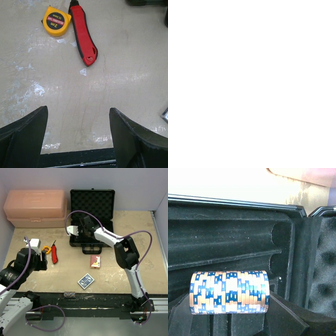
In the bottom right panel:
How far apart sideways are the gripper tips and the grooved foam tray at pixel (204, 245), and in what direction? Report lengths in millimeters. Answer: 28 millimeters left
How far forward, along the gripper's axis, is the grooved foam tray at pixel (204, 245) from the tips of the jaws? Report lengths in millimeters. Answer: 46 millimeters
